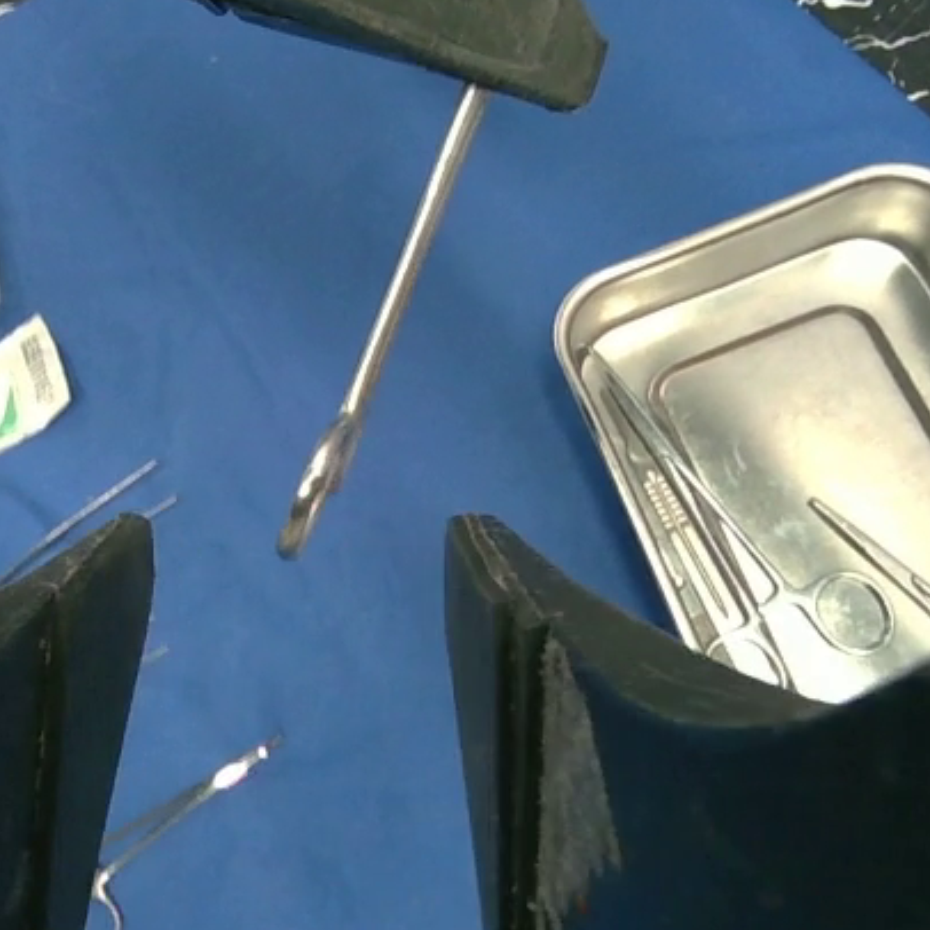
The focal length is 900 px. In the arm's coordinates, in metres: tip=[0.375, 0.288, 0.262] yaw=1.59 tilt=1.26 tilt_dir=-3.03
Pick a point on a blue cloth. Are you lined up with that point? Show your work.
Blue cloth: at (193, 184)
Where the gripper would land if it went straight down: (471, 668)
Error right in the image ≈ -0.128 m
Error up in the image ≈ 0.249 m
Image right, in the arm's axes = (cos(yaw), sin(yaw)) = (cos(1.59), sin(1.59)) = (-0.019, 1.000)
Image up, in the arm's axes = (-sin(yaw), cos(yaw)) = (-1.000, -0.019)
Move = error right × image right + error up × image up = -0.128 × (-0.019, 1.000) + 0.249 × (-1.000, -0.019) = (-0.247, -0.133) m
Goal = tip + move = (0.375, 0.288) + (-0.247, -0.133) = (0.128, 0.155) m
Distance to move = √((-0.247)² + (-0.133)²) = 0.281 m
Lined up (within 0.02 m)? 0.281 ≥ 0.02, so no
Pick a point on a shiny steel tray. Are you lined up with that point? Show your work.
Shiny steel tray: at (839, 356)
Where the gripper would land if it went straight down: (471, 668)
Error right in the image ≈ 0.157 m
Error up in the image ≈ 0.117 m
Image right, in the arm's axes = (cos(yaw), sin(yaw)) = (cos(1.59), sin(1.59)) = (-0.019, 1.000)
Image up, in the arm's axes = (-sin(yaw), cos(yaw)) = (-1.000, -0.019)
Move = error right × image right + error up × image up = 0.157 × (-0.019, 1.000) + 0.117 × (-1.000, -0.019) = (-0.120, 0.155) m
Goal = tip + move = (0.375, 0.288) + (-0.120, 0.155) = (0.255, 0.443) m
Distance to move = √((-0.120)² + 0.155²) = 0.196 m
Lined up (within 0.02 m)? 0.196 ≥ 0.02, so no
